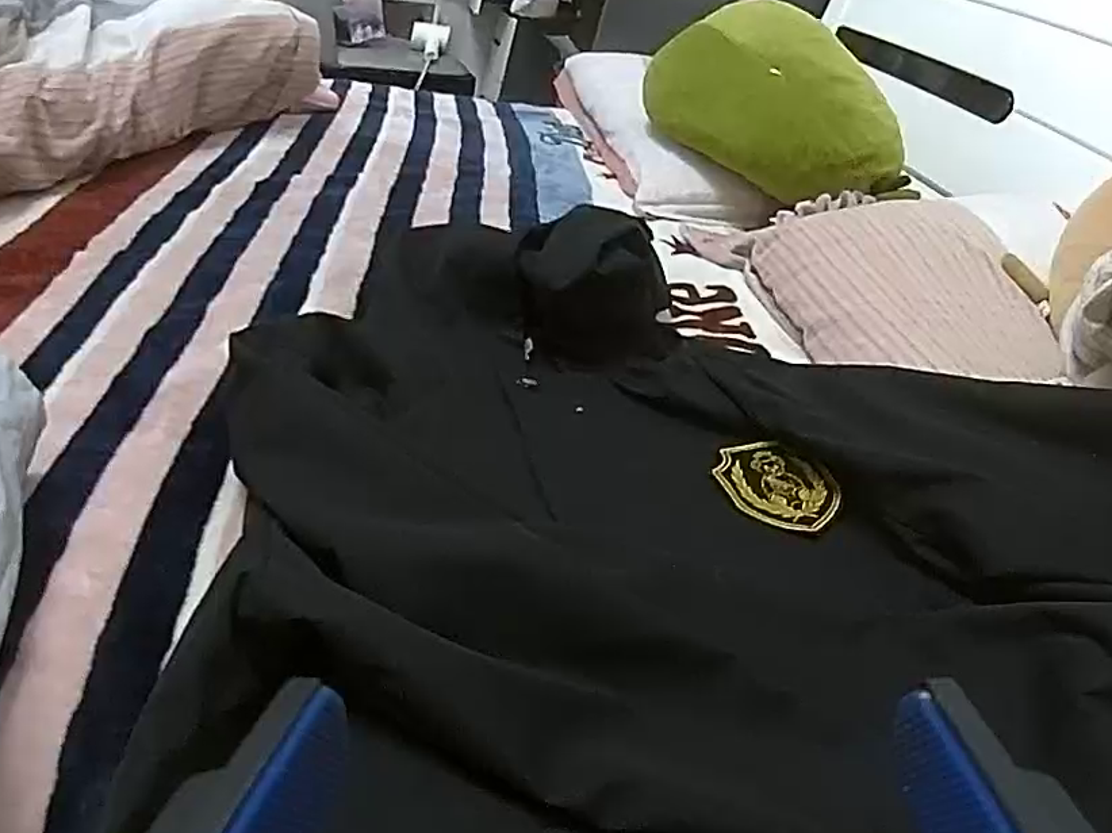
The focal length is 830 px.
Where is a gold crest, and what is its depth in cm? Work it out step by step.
Pixel: (775, 484)
Edges: (718, 459), (834, 517)
Span in pixels = √((834 − 718)² + (517 − 459)²) = 130 px
Real span ≈ 8.5 cm
Depth = focal length × real span ÷ span in pixels = 830 × 8.5 ÷ 130 = 54.3 cm
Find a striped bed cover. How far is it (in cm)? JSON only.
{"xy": [299, 231], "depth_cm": 71.2}
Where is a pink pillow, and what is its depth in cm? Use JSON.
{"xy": [900, 296], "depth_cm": 70.1}
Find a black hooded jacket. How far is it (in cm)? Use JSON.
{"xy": [629, 578], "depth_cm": 39.5}
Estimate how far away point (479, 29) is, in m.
2.737
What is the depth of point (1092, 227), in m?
0.716
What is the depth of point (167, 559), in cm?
35.0
